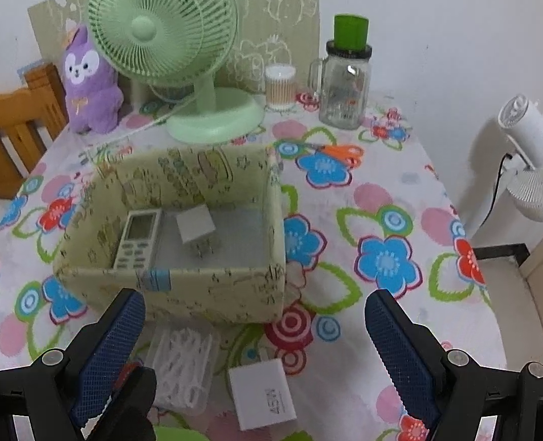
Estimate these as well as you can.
Q1. Say the depth of the floss-pick case at (183, 368). Answer in centimeters. Round it. Digits only.
A1. 24

Q2. Estimate the camera's range to pixel (146, 355). Answer in centimeters. Round it. Digits only.
A2. 27

Q3. Find the distance between the white adapter at (263, 392) and the camera. Answer in centimeters. Round it. Digits only.
A3. 23

